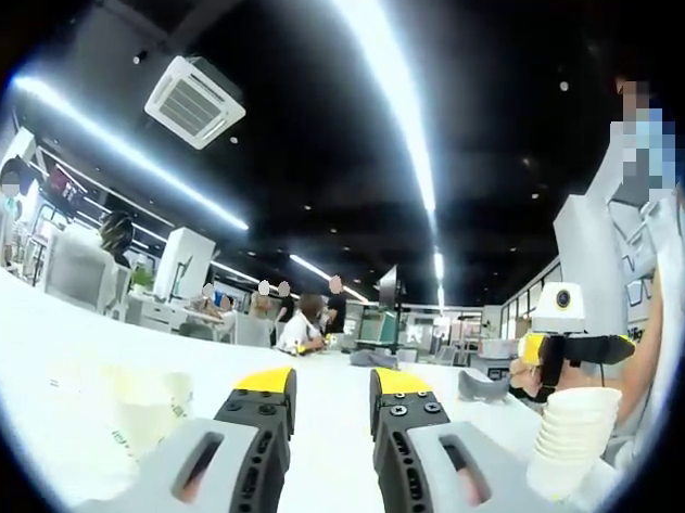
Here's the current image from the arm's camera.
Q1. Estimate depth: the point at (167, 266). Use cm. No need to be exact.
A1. about 424 cm

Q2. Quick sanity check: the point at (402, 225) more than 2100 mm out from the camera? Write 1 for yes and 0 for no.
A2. 1

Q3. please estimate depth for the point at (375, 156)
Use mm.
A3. about 2283 mm

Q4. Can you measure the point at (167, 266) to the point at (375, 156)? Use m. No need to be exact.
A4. about 4.99 m

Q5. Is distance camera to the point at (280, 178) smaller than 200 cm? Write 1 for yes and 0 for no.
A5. 0

